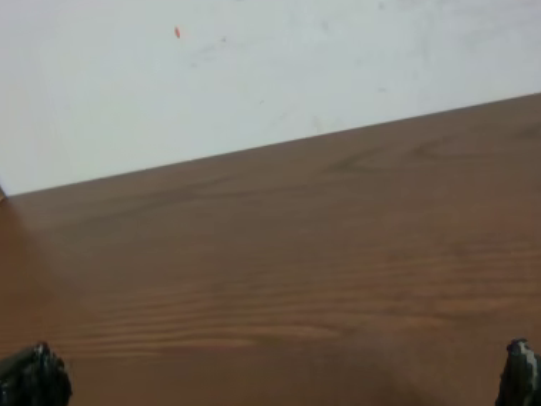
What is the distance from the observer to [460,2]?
1.692ft

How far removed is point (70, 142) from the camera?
0.659 metres

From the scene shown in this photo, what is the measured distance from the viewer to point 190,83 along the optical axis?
0.598 m

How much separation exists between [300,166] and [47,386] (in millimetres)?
467

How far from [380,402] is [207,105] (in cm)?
44.9

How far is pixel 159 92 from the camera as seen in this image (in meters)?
0.608

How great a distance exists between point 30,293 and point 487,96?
0.558 metres

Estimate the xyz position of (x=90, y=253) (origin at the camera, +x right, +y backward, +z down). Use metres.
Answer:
(-0.190, -0.494, 0.054)

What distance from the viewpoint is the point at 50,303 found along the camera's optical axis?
1.422 ft

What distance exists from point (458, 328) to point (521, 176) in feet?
0.645

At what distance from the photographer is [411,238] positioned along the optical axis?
0.380 m

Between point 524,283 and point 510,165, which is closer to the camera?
point 524,283

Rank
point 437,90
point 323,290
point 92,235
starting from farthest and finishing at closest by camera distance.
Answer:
point 437,90
point 92,235
point 323,290

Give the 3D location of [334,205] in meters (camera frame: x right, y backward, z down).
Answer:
(0.063, -0.453, 0.002)

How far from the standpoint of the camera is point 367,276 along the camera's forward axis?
1.157 ft

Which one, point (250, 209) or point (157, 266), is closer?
point (157, 266)

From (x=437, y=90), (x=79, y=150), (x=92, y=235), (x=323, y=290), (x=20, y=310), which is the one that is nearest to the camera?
(x=323, y=290)

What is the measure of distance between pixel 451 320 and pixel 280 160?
1.064 ft

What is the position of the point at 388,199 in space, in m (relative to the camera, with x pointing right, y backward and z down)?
(0.113, -0.439, -0.003)

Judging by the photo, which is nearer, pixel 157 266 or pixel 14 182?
pixel 157 266

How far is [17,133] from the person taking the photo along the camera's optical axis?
662 millimetres

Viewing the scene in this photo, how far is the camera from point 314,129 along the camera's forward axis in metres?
0.610

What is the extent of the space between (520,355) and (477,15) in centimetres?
52.7
